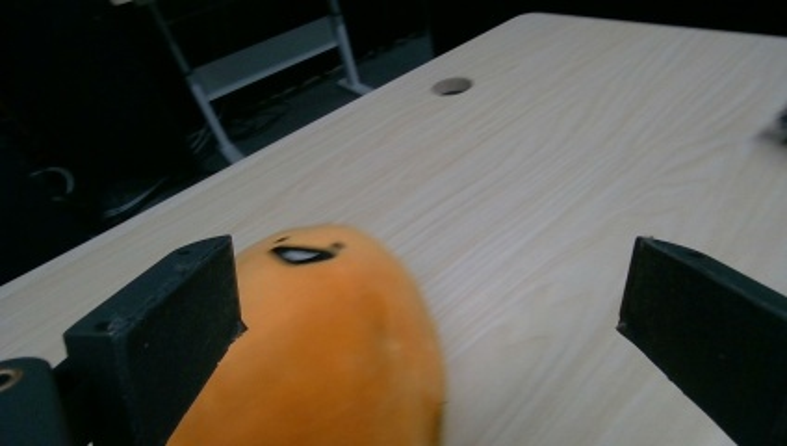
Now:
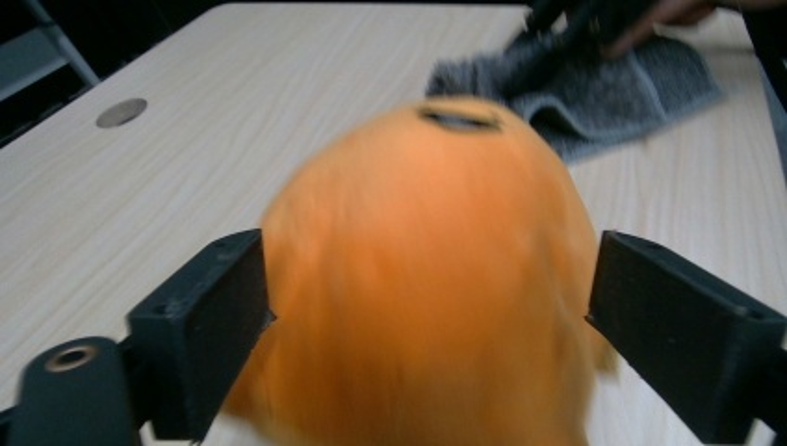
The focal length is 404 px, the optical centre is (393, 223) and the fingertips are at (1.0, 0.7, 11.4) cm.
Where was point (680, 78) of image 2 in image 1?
out of view
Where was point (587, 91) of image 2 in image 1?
out of view
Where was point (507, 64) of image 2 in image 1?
out of view
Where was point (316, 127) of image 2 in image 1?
[642, 128]
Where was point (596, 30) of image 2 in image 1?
out of view
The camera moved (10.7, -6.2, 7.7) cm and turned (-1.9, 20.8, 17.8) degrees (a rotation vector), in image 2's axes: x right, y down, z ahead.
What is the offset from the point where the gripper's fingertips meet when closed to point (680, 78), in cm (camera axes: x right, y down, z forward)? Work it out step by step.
Match in image 1: out of view, so can't triangulate
Depth by eye ≈ 27.2 cm
Right of the camera ≈ 19.5 cm
Down from the camera ≈ -9.8 cm
From the fingertips = (right, down, depth) - fingertips = (19.5, -9.8, 27.2) - (1.0, 0.7, 11.4) = (18.5, -10.5, 15.8) cm
Between the fingers? no
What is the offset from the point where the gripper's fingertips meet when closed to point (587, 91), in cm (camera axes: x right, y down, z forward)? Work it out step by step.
Match in image 1: out of view, so can't triangulate
Depth by eye ≈ 26.2 cm
Right of the camera = (x - centre x) · depth / focal length = (587 - 393) · 26.2 / 404 = 12.6 cm
Down from the camera = (y - centre y) · depth / focal length = (91 - 223) · 26.2 / 404 = -8.6 cm
From the fingertips = (right, down, depth) - fingertips = (12.6, -8.6, 26.2) - (1.0, 0.7, 11.4) = (11.6, -9.3, 14.8) cm
Between the fingers? no
